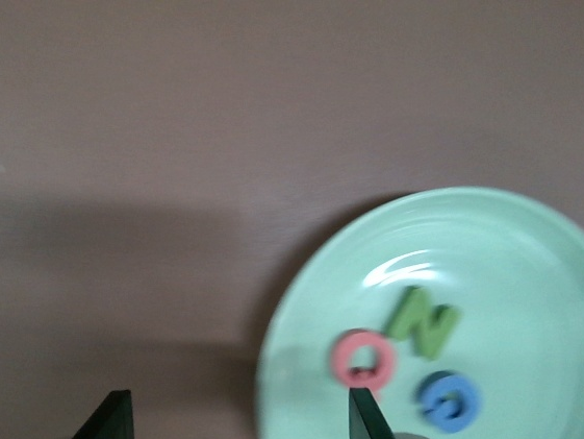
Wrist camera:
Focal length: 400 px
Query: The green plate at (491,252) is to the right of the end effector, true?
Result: Yes
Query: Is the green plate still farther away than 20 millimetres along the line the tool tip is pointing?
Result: Yes
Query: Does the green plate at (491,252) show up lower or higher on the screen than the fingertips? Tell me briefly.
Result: The green plate at (491,252) is higher in the image.
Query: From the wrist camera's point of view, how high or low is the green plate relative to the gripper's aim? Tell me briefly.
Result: Target offset 53 millimetres up.
